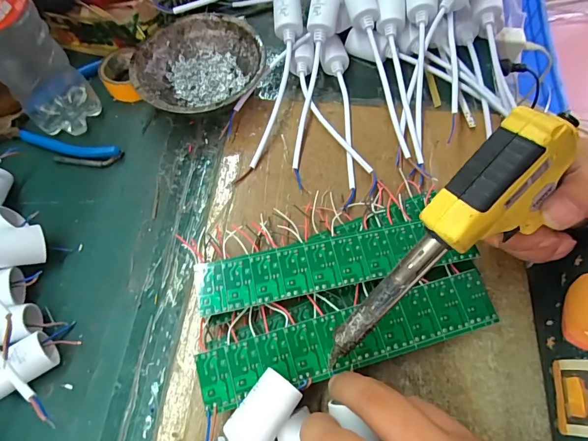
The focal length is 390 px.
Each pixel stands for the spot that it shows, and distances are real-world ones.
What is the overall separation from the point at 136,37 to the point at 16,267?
0.248 m

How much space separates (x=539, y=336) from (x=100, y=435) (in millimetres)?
315

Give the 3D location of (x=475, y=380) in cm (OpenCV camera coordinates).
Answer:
(12.7, 11.2, 27.2)

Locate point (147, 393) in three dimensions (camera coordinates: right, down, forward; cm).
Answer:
(-10.4, 12.3, 27.8)

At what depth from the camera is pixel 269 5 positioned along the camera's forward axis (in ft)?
1.465

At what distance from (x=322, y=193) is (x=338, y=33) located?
0.603ft

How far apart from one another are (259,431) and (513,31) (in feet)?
1.815

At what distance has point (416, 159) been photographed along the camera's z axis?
13.92 inches

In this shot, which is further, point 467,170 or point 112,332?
point 112,332

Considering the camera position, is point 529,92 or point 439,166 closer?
point 439,166

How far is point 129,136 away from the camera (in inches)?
15.21

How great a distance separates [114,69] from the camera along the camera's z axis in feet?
1.355

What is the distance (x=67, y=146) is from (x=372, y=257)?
300 millimetres

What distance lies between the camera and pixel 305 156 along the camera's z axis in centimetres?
36.4

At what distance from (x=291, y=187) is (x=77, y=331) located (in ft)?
0.673

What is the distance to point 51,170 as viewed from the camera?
372 mm

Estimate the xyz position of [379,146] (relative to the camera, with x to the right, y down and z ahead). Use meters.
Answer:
(0.080, -0.069, 0.367)

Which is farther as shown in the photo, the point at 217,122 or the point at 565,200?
the point at 217,122

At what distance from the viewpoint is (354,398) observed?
211 mm

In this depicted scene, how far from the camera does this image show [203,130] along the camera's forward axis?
384mm

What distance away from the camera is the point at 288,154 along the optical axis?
36.4 centimetres

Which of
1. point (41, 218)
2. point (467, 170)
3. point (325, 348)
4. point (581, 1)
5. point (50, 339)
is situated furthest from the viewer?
point (581, 1)

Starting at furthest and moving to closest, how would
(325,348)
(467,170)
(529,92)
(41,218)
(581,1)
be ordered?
1. (581,1)
2. (529,92)
3. (41,218)
4. (325,348)
5. (467,170)
